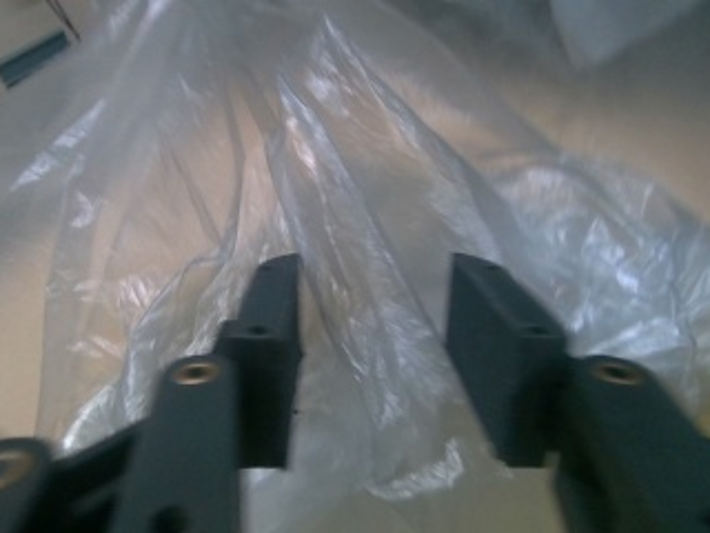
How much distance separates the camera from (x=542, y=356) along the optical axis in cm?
6.3

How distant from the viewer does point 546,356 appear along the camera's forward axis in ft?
0.208

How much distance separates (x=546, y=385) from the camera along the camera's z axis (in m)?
0.064

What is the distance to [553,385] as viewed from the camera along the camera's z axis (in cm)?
6.4

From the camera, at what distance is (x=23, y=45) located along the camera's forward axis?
46.30 inches

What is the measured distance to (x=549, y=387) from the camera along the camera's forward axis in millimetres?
65

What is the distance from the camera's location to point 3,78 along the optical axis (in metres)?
1.175
